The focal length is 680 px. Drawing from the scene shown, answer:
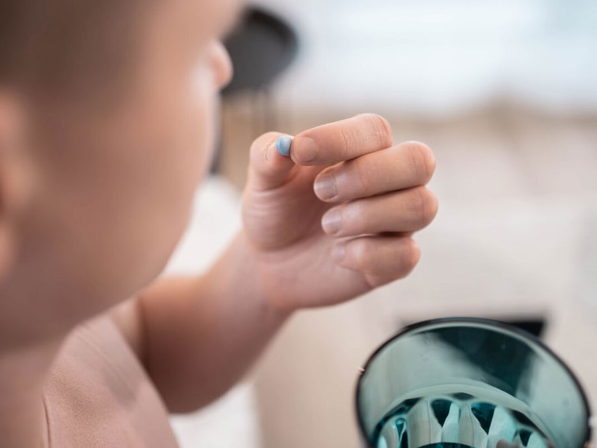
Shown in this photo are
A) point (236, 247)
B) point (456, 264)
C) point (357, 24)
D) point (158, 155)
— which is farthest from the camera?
point (357, 24)

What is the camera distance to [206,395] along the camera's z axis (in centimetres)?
64

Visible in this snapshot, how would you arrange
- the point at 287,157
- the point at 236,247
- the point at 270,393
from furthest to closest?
the point at 270,393 > the point at 236,247 > the point at 287,157

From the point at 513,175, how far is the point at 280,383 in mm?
1346

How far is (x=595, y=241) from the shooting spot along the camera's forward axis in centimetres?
133

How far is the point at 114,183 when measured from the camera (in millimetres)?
261

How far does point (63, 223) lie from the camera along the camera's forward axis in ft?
0.83

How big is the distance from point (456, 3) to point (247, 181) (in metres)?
1.81

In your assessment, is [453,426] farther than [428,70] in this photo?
No

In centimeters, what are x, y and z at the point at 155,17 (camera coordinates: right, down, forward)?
(-5, -8, 24)

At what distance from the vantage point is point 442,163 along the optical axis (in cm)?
205

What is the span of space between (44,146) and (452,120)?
83.0 inches

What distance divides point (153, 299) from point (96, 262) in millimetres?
381

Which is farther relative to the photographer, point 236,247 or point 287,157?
point 236,247

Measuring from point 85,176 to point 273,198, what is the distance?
24 centimetres

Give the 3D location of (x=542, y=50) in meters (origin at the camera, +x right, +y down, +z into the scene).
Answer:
(0.79, -0.56, 2.20)

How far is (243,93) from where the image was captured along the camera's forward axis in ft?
5.38

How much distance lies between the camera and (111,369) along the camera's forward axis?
46cm

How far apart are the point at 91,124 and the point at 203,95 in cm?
6

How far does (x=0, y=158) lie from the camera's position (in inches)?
9.0

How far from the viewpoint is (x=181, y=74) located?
0.27m

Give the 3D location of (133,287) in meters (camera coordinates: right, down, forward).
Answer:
(-0.07, 0.03, 0.29)

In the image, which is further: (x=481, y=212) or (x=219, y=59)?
(x=481, y=212)
